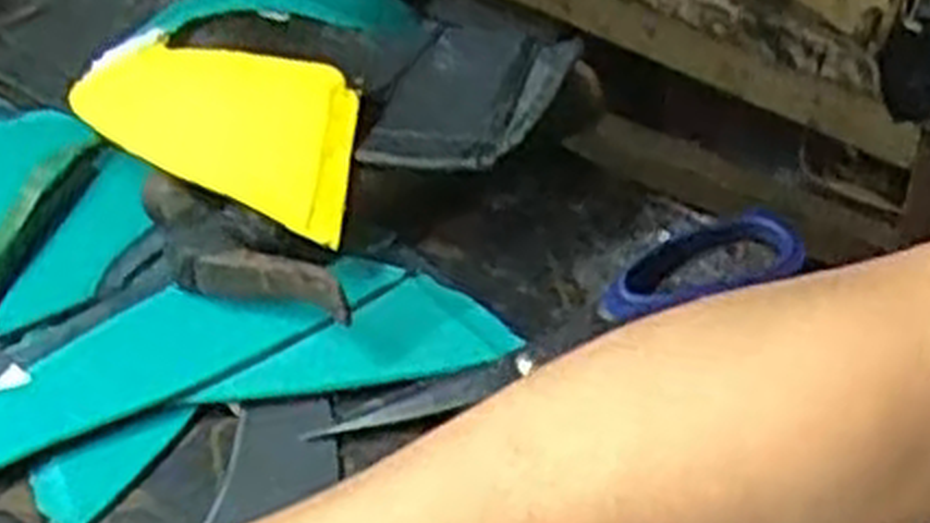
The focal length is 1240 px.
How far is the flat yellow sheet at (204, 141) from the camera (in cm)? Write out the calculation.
Edges: (71, 87), (345, 218)
Actual span: about 12.2 cm
Span in the image = sqrt((345 - 71)^2 + (218 - 87)^2) = 304 px
Distance = focal length * actual span / span in the image = 1240 * 12.2 / 304 = 49.8 cm
